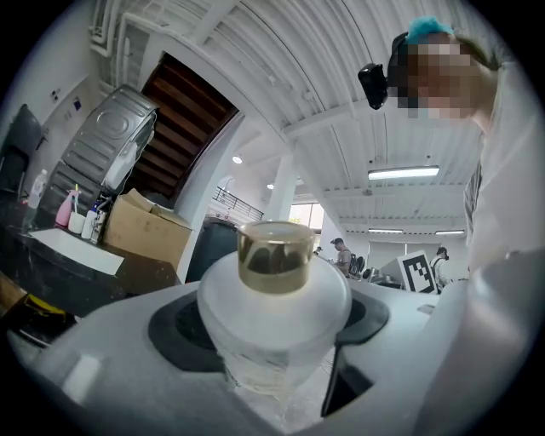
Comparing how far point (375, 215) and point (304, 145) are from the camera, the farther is point (375, 215).
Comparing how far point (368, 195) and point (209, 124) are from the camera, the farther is point (368, 195).
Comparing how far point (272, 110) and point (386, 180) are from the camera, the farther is point (386, 180).
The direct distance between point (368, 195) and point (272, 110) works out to 2.26 m.
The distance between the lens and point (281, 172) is 1.93 m.
